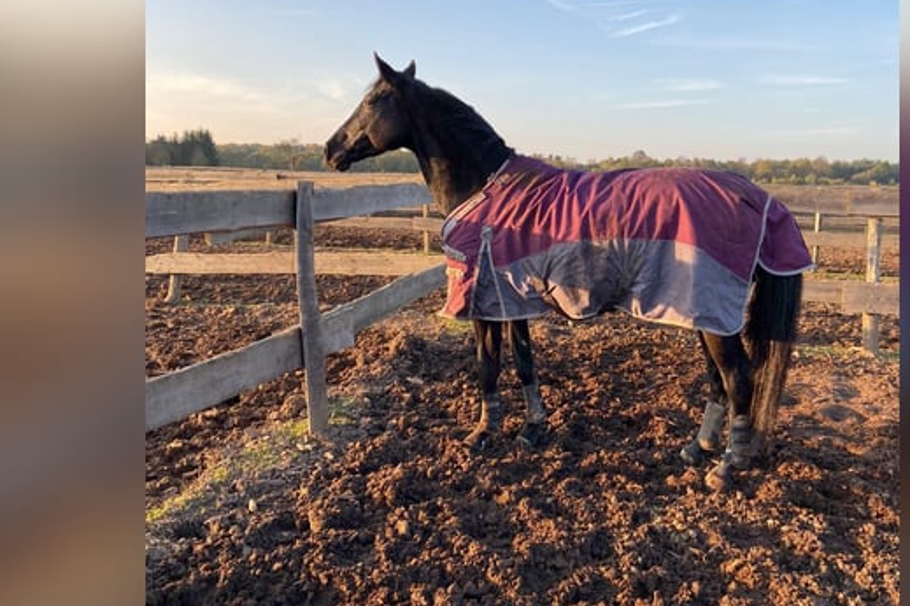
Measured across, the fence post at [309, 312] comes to 0.13 m.
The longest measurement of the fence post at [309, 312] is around 1.42 m.
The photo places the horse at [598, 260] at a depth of 4.10 m.
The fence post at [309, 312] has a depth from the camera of 4.37 m.
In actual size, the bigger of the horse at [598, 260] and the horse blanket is the horse.
